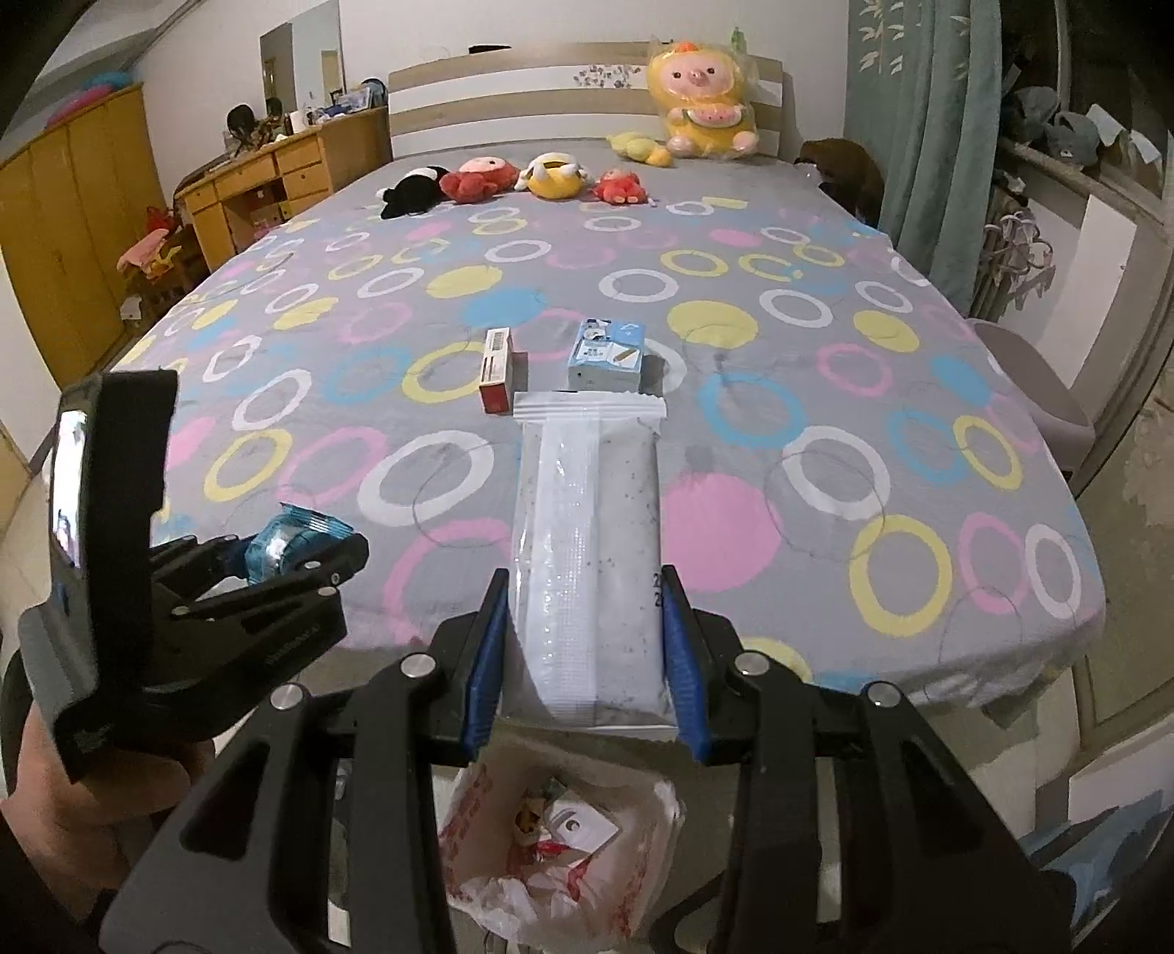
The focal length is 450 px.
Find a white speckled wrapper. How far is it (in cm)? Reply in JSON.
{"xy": [585, 657], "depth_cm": 9.5}
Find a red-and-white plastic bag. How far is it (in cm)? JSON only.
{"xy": [495, 773], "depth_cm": 44.6}
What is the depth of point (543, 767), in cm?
48.7
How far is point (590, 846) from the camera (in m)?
0.455
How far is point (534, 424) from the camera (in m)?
0.133
